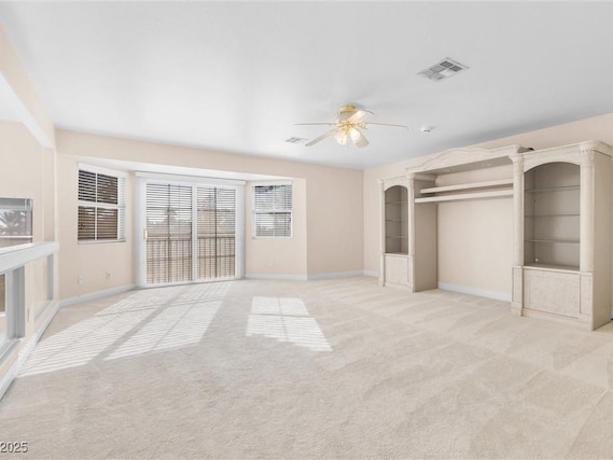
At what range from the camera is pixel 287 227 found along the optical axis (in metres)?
7.31

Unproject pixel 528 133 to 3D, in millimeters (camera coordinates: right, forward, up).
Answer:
(3253, 4646, 1421)

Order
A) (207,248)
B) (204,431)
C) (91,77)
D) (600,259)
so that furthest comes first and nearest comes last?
(207,248) → (600,259) → (91,77) → (204,431)

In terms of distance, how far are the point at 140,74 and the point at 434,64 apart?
2.66 metres

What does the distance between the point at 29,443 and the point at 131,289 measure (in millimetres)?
4554

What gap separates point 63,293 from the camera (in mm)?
4731

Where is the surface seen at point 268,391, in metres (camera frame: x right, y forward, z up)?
(-0.27, 2.31, -1.16)

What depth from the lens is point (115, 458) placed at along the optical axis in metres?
1.64

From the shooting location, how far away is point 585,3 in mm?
2018

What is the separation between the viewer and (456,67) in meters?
2.82

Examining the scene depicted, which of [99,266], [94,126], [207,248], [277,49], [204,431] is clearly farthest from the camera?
[207,248]

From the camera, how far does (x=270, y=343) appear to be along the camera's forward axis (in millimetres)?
3281

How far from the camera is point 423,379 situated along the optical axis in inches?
96.1

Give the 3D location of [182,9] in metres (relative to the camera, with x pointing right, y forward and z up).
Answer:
(-0.81, 2.10, 1.44)

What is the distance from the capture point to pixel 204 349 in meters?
3.11

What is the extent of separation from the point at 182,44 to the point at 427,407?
10.3ft

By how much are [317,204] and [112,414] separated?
18.3 ft

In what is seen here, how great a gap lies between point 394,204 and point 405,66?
13.1ft

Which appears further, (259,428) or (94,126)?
(94,126)

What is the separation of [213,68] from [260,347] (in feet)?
8.67

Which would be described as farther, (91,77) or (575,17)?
(91,77)

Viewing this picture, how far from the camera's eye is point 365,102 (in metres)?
3.59

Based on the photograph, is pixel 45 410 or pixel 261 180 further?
pixel 261 180
